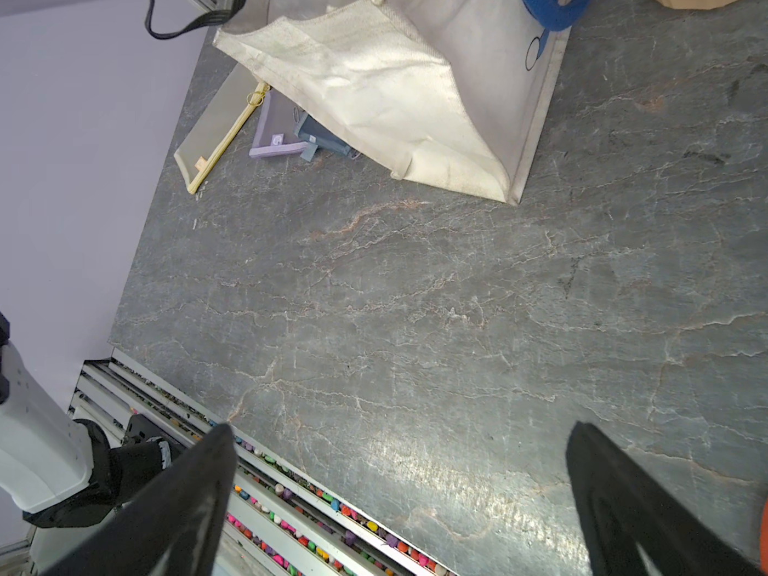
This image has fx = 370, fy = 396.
From the wrist cam's viewpoint, getting the tool on the canvas bag at (403, 22) means going up.
Projected onto the approach axis, the distance from the fingertips to the canvas bag at (403, 22) comes to 0.142 m.
